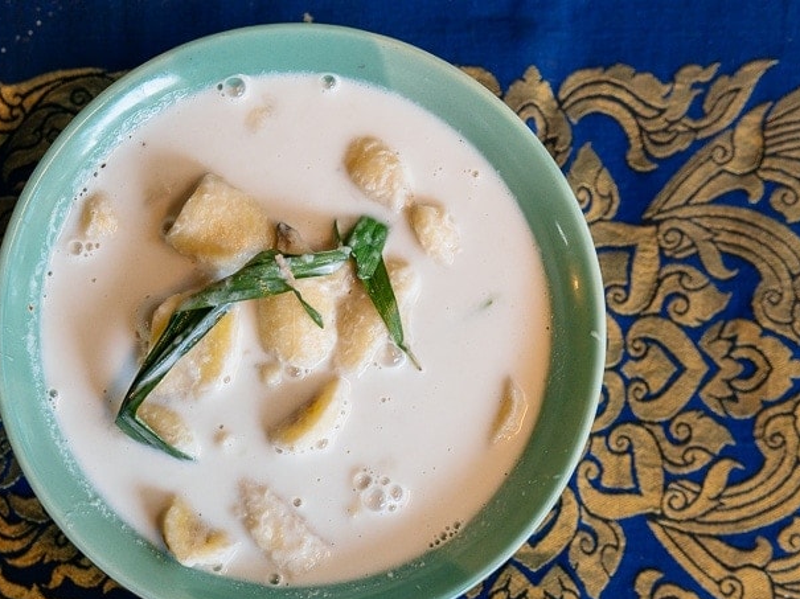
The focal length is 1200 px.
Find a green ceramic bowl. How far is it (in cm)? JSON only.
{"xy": [493, 516], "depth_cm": 36.9}
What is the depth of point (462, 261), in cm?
36.5
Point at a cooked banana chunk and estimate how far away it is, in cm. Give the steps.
Location: (369, 319)
Opposite edges: (337, 368), (410, 266)
Size in the image = sqrt((410 - 337)^2 + (368 - 266)^2) = 125 px
Actual size: about 3.7 cm
Distance = focal length * actual size / size in the image = 1200 * 3.7 / 125 = 35.5 cm
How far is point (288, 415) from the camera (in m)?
0.363
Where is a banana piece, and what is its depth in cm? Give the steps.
Location: (221, 226)
Opposite edges: (175, 220), (274, 236)
Size in the image = sqrt((274 - 175)^2 + (236 - 220)^2) = 100 px
Actual size: about 3.0 cm
Distance = focal length * actual size / size in the image = 1200 * 3.0 / 100 = 36.0 cm
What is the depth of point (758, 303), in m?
0.398
